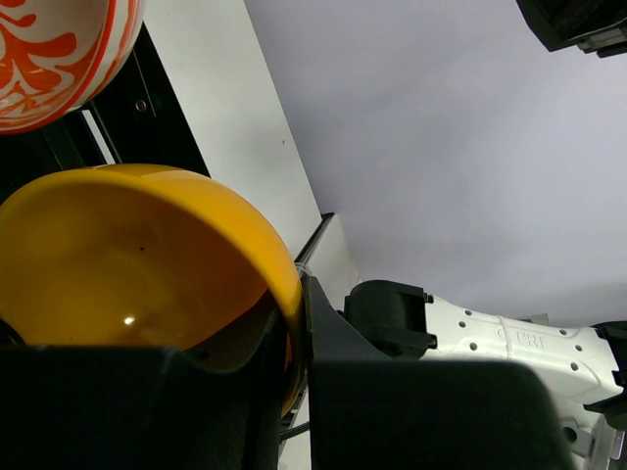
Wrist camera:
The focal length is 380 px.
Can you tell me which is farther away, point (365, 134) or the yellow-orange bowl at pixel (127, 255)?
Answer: Point (365, 134)
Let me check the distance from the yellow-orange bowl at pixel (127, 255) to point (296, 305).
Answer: 96 mm
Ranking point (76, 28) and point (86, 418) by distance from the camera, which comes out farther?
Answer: Point (76, 28)
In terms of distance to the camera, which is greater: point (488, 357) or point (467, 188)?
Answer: Point (467, 188)
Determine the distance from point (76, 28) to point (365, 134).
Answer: 478 mm
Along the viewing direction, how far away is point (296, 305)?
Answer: 110 mm
